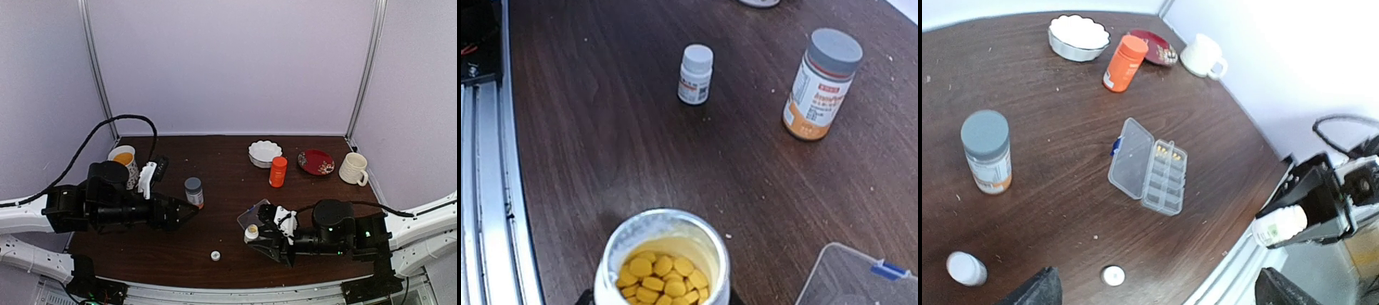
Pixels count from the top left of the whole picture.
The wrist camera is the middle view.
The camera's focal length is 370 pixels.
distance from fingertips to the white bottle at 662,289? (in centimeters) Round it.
3 centimeters
